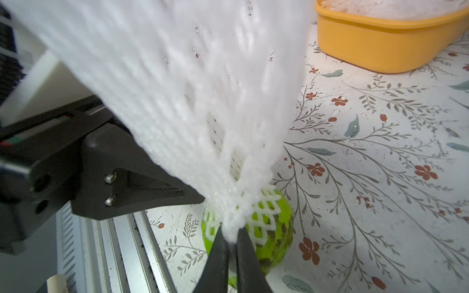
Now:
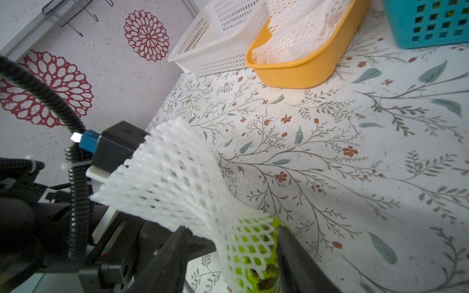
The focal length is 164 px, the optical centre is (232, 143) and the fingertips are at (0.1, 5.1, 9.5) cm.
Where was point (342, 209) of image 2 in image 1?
[397, 241]
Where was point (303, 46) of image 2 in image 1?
[420, 4]
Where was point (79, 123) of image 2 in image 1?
out of view
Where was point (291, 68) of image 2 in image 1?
[385, 30]
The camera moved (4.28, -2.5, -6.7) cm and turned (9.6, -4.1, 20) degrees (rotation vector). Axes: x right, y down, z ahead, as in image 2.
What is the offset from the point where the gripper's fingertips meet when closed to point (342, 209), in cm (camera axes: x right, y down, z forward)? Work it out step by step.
Match in image 1: (397, 241)
Lens distortion: small
Corrected for the turn = (397, 241) rotated by (-9.6, 4.1, -20) degrees = (475, 213)
Shift in x = 475 - 342 = 133 px
Pixels from centre = 475 - 232 = 243 px
Depth = (focal length * move right - pixels from centre * move ahead) / shift = (164 * 4.28 - 243 * (-6.7)) / 133 = (701.92 - (-1628.1)) / 133 = 2330.02 / 133 = 17.5 cm
Right of the camera ≈ 11.8 cm
Down from the camera ≈ 6.6 cm
From the fingertips = (right, down, depth) - fingertips = (11.8, 6.6, 17.5) - (0.1, 5.1, 9.5) = (11.7, 1.5, 8.0) cm
Would closing now pinch that exact spot? no
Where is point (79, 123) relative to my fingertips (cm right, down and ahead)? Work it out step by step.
Match in image 1: out of view, so can't triangulate
Depth by eye ≈ 12.9 cm
Right of the camera = (x - centre x) * depth / focal length = (79 - 232) * 12.9 / 164 = -12.0 cm
Down from the camera = (y - centre y) * depth / focal length = (123 - 143) * 12.9 / 164 = -1.6 cm
From the fingertips = (right, down, depth) - fingertips = (-12.0, -1.6, 12.9) - (0.1, 5.1, 9.5) = (-12.1, -6.7, 3.4) cm
Would closing now pinch that exact spot? no
